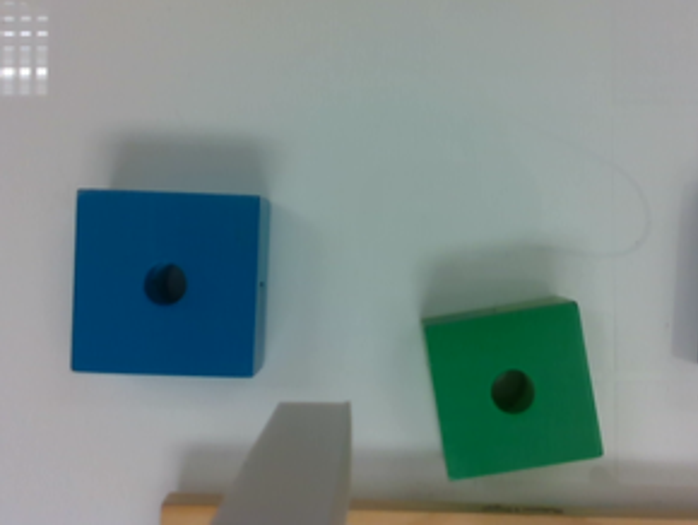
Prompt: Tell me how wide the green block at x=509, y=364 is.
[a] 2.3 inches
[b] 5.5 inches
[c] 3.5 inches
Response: a

